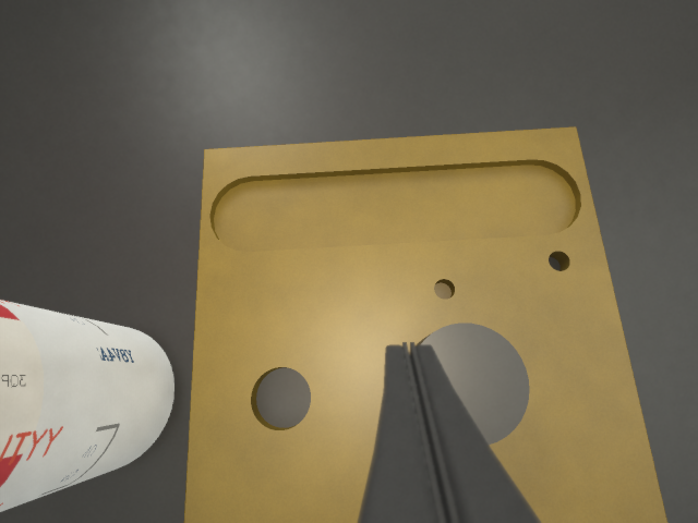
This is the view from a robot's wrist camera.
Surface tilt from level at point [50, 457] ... 90°
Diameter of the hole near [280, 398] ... 2.8 cm
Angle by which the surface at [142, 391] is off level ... 90°
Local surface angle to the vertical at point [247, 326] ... 90°
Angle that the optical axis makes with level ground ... 74°
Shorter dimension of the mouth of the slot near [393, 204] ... 4.2 cm
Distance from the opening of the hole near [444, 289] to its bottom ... 0.8 cm
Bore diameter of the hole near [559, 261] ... 1.0 cm
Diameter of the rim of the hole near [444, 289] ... 1.0 cm
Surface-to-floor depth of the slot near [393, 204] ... 0.6 cm
